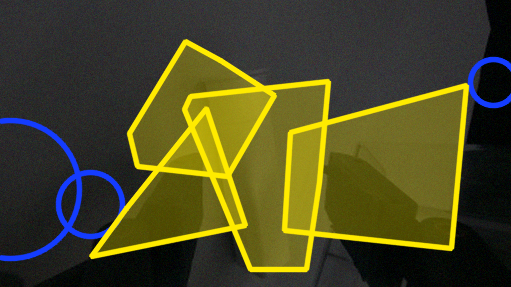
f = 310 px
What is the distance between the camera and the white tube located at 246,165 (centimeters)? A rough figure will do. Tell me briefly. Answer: Close to 12cm.
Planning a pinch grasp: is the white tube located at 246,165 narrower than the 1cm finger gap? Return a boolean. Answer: False
